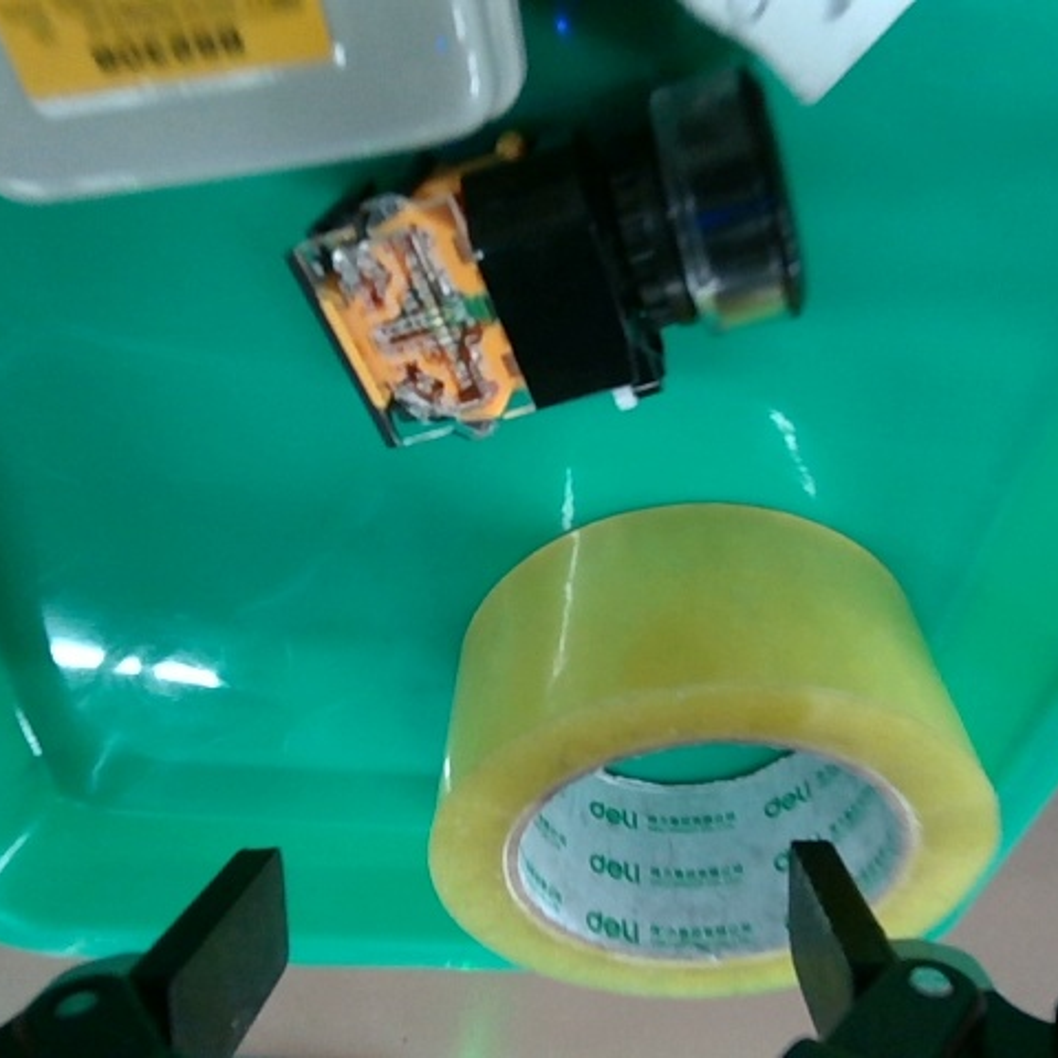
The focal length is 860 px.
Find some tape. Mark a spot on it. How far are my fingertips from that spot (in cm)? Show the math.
Where the fingertips would meet: at (541, 861), depth ≈ 16.4 cm
Tape: at (737, 640), depth ≈ 15.2 cm
Forward = object depth - fingertip depth = 15.2 - 16.4 = -1.2 cm
Right of the fingertips ≈ 3.6 cm
Down from the fingertips ≈ -4.4 cm
Total distance = √(forward² + right² + down²) = √((-1.2)² + 3.6² + (-4.4)²) = 5.8 cm
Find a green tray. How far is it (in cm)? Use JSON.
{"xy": [1026, 391], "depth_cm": 15.4}
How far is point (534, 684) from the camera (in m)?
0.16
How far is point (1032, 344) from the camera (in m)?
0.15
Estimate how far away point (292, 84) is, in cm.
7.8
